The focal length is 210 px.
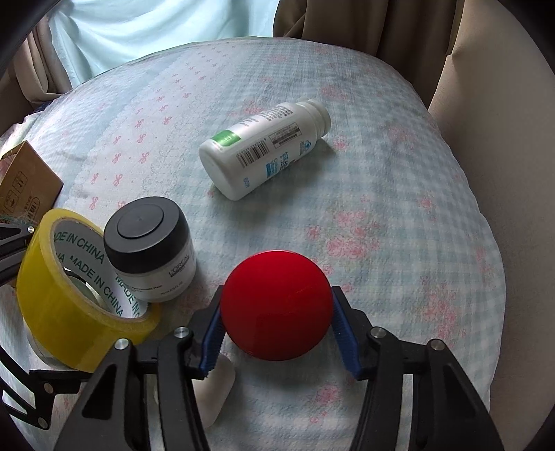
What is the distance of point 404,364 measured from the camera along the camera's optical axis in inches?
2.40

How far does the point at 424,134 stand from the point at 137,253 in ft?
1.080

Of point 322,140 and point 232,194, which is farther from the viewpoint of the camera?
point 322,140

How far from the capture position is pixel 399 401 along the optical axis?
0.136ft

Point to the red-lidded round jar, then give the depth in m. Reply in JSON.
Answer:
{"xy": [276, 305], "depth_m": 0.087}

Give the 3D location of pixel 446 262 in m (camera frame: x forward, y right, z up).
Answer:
(0.134, 0.140, -0.020)

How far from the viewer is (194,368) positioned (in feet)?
0.203

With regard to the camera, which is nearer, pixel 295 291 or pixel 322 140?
pixel 295 291

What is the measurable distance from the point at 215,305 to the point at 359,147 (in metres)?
0.180

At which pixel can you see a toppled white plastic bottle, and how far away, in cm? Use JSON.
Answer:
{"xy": [264, 149], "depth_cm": 13.2}

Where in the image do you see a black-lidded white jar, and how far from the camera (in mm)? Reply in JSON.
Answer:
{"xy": [149, 250], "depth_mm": 91}

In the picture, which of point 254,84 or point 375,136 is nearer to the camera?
point 375,136

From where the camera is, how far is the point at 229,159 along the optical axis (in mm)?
123

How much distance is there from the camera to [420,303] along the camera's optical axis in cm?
12.3

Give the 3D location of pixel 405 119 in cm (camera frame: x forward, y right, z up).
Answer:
(21.8, 17.3, 16.1)

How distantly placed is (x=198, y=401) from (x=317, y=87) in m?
0.345

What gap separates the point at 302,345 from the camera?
3.33 inches

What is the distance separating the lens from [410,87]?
30.7 centimetres

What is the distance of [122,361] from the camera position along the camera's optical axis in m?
0.052

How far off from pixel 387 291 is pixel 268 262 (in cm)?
8.8
